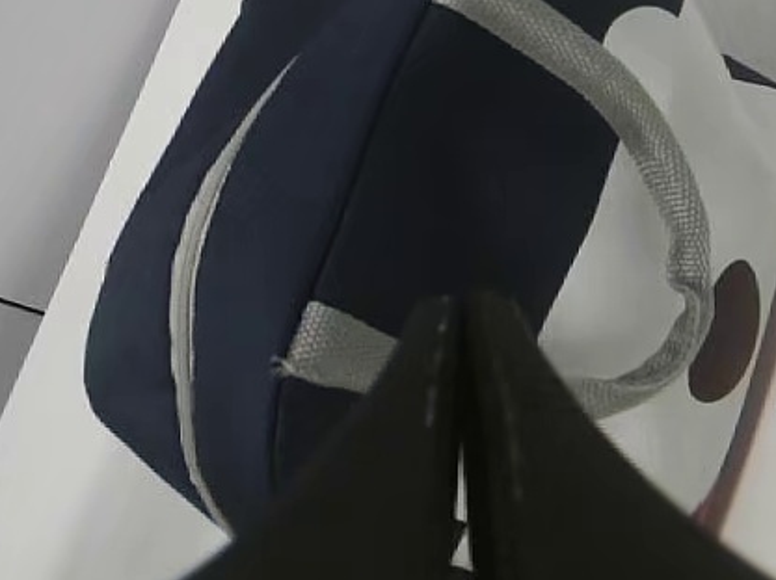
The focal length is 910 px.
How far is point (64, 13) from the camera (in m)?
0.87
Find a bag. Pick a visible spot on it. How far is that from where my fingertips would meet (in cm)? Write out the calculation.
Where the fingertips would meet: pixel (458, 361), depth ≈ 12.1 cm
Bag: pixel (469, 88), depth ≈ 26.7 cm
Ahead = object depth - fingertip depth = 26.7 - 12.1 = 14.6 cm
Right of the fingertips ≈ 0.2 cm
Down from the fingertips ≈ -4.9 cm
Straight-line distance = √(ahead² + right² + down²) = √(14.6² + 0.2² + (-4.9)²) = 15.4 cm
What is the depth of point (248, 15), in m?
0.34
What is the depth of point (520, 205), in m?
0.28
